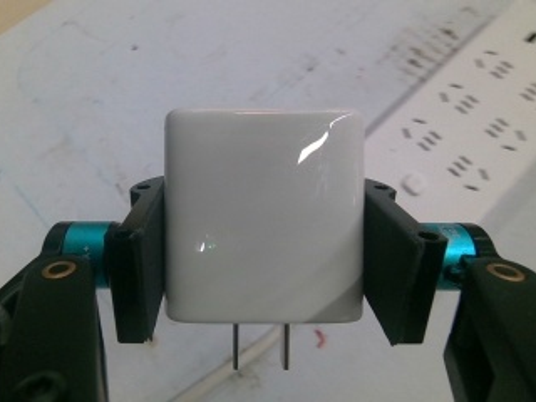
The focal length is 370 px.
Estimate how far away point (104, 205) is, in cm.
26.5
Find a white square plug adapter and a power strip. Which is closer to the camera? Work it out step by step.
White square plug adapter: at (263, 168), depth ≈ 8.9 cm
Power strip: at (456, 146), depth ≈ 24.4 cm
Depths: 8.9 < 24.4
Closer to the camera: white square plug adapter
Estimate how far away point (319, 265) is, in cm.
8.9
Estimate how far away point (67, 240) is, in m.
0.09
